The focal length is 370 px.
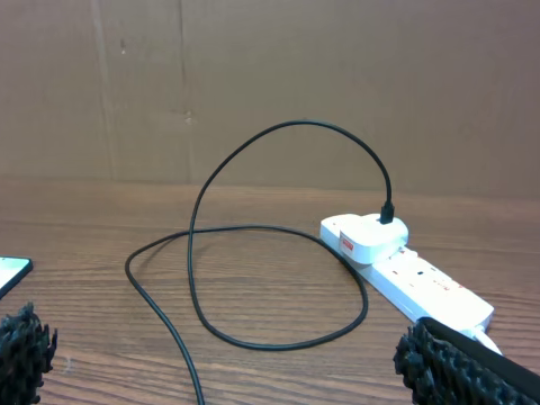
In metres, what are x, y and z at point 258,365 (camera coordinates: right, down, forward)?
(-0.010, 0.135, 0.304)

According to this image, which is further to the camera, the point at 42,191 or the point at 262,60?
the point at 42,191

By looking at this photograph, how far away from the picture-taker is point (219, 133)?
608 millimetres

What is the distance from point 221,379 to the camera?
0.289 meters

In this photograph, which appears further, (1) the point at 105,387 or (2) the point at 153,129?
(2) the point at 153,129

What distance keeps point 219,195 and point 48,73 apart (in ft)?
1.169

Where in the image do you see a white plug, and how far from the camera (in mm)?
(368,235), 393 mm

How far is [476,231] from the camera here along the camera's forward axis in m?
0.516

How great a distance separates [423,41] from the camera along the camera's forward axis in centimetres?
54.0

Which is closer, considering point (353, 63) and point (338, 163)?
point (353, 63)

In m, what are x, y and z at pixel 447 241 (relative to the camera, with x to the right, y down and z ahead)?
(0.225, 0.050, 0.490)

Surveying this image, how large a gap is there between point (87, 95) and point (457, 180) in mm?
632

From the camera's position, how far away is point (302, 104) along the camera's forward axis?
583 mm

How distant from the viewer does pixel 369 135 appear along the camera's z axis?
1.964 ft

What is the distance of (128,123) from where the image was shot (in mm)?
608

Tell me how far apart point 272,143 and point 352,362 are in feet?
1.262

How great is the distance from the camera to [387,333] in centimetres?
34.2

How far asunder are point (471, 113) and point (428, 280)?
13.04 inches
